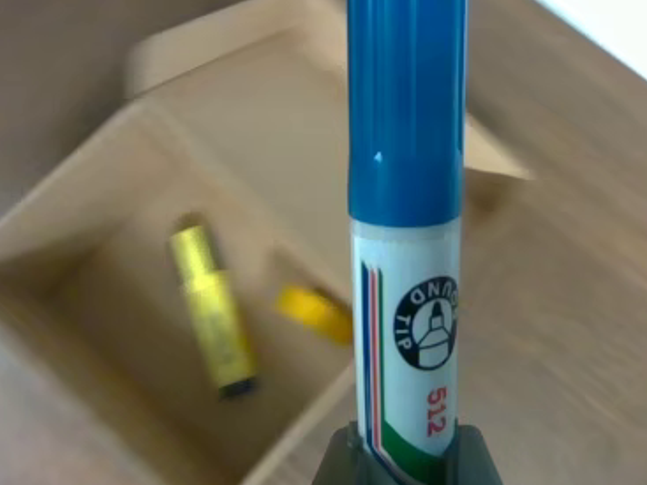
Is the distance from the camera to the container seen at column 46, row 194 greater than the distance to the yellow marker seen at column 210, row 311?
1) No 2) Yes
1
